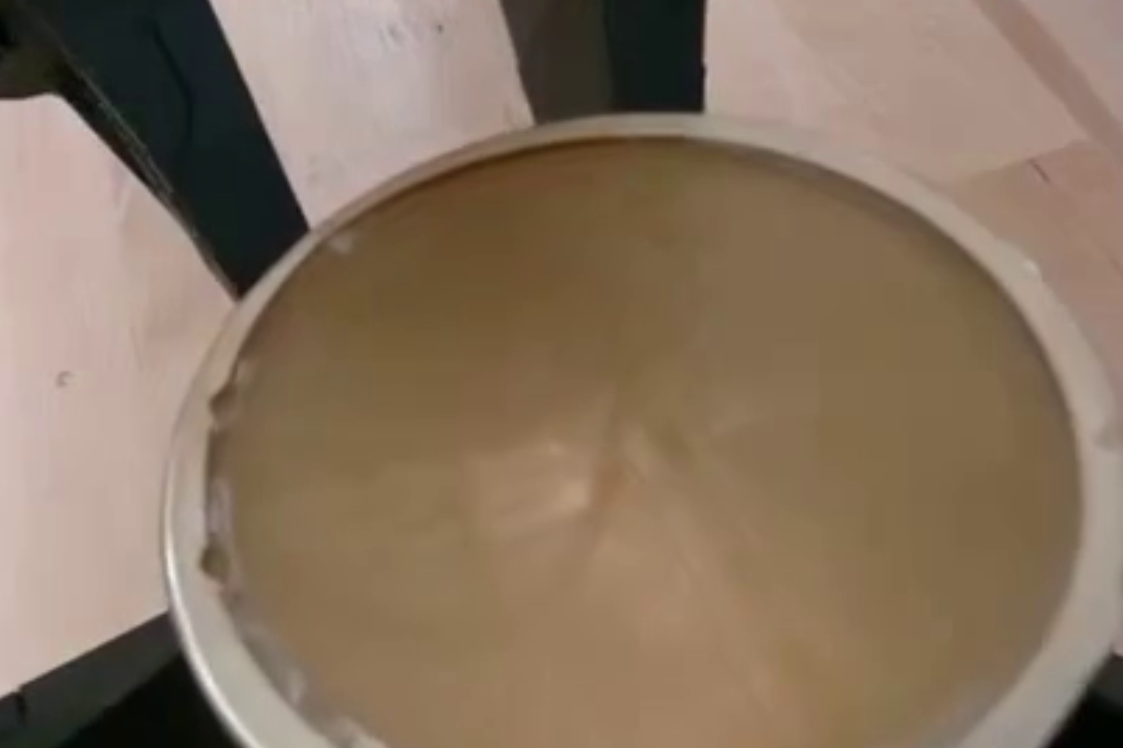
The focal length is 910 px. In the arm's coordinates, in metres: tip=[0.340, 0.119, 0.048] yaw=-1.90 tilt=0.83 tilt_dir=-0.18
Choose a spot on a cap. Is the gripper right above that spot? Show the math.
Cap: pixel (646, 473)
Spot straight below the gripper: (583, 625)
Gap right in the image ≈ 0.009 m
Gap up in the image ≈ 0.003 m
Image right, in the arm's axes = (cos(yaw), sin(yaw)) = (cos(-1.90), sin(-1.90)) = (-0.323, -0.946)
Image up, in the arm's axes = (-sin(yaw), cos(yaw)) = (0.946, -0.323)
Move = gap right * image right + gap up * image up = 0.009 * (-0.323, -0.946) + 0.003 * (0.946, -0.323) = (0.000, -0.009) m
Target = tip + move = (0.340, 0.119) + (0.000, -0.009) = (0.340, 0.110) m
Length of the move = sqrt(0.000^2 + (-0.009)^2) = 0.009 m
Lined up (within 0.02 m)? 0.009 < 0.02, so yes
